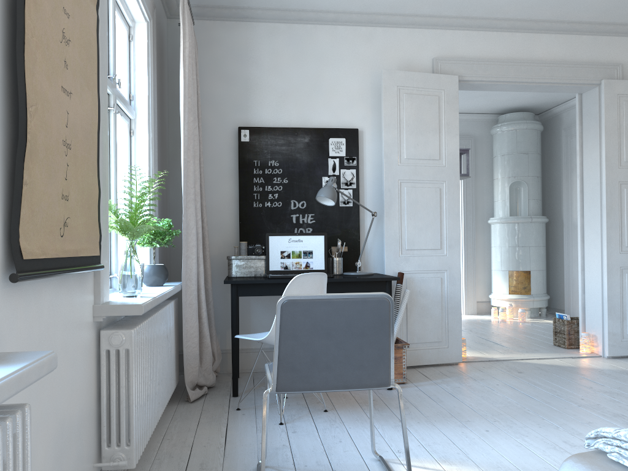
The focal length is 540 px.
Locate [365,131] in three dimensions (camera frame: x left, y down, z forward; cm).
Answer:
(-42, -92, 440)

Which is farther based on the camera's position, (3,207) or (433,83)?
(433,83)

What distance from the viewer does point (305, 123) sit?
14.2ft

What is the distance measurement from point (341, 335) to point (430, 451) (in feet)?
3.20

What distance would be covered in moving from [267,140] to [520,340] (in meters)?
3.27

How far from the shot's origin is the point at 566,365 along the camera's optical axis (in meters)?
4.35

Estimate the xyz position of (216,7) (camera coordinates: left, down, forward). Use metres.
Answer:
(0.74, -1.82, 4.16)

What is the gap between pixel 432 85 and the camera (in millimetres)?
4354

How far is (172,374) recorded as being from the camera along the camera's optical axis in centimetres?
324

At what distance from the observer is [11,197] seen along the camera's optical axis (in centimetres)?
136

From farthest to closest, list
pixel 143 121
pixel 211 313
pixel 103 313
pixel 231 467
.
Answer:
pixel 211 313, pixel 143 121, pixel 231 467, pixel 103 313

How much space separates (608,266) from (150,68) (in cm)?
389

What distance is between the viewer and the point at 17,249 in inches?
52.7

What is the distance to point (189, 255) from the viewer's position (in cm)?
342

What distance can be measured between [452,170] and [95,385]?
3235 millimetres

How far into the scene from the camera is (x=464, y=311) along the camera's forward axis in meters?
7.60

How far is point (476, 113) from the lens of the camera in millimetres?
7606

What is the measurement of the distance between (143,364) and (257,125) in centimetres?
245

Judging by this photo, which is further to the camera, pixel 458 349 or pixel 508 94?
pixel 508 94

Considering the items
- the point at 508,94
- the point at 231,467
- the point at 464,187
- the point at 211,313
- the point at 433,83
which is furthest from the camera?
the point at 464,187

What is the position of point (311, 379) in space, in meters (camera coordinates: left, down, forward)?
(0.01, 0.49, 1.98)

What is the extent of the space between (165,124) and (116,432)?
100 inches

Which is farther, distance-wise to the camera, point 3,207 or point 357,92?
point 357,92
